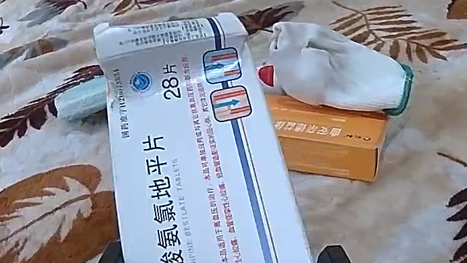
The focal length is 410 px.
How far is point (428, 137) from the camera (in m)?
0.261
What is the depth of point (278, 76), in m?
0.274
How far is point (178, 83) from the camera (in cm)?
13.1
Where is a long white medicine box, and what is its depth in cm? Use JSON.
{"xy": [210, 203], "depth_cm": 11.3}
